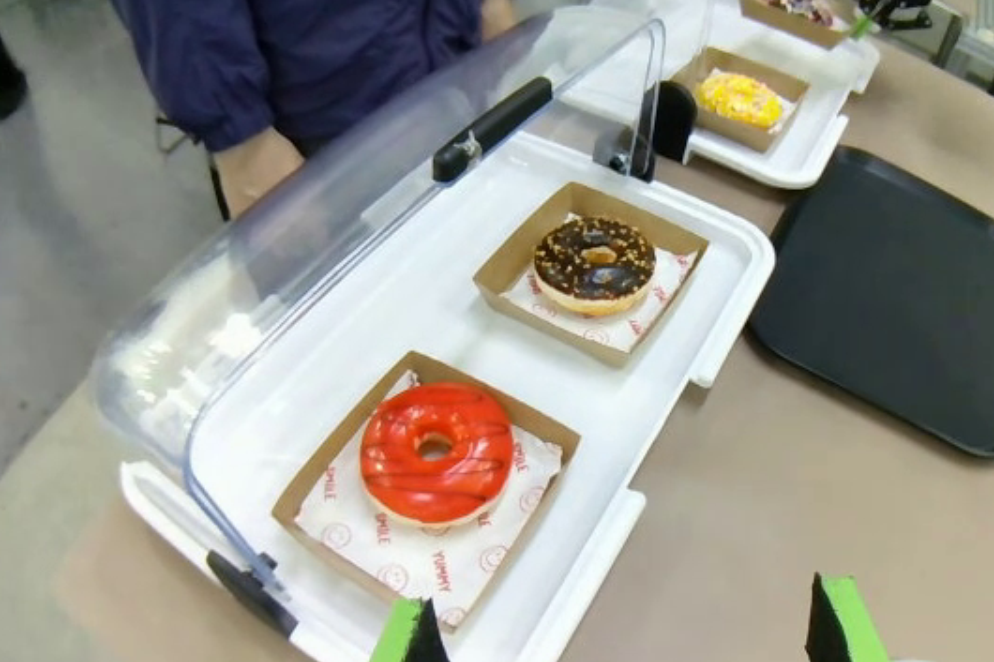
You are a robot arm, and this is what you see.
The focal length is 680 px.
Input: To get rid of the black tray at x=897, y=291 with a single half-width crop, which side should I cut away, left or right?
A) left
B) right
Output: B)
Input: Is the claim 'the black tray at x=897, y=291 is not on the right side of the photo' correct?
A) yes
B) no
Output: B)
